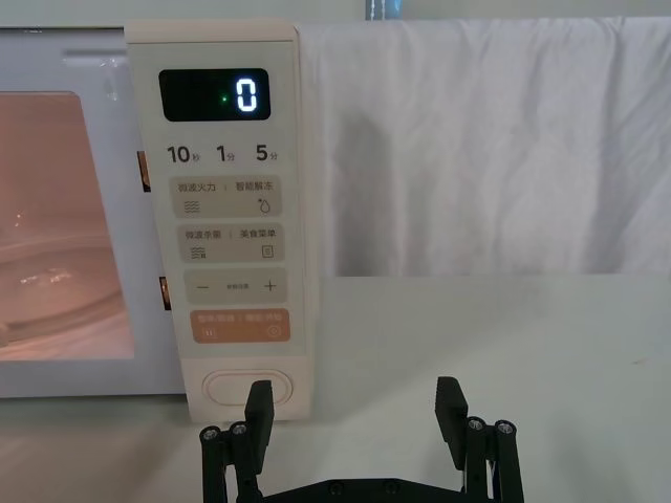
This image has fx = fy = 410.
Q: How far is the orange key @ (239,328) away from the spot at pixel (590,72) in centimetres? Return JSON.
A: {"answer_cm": 52.3}
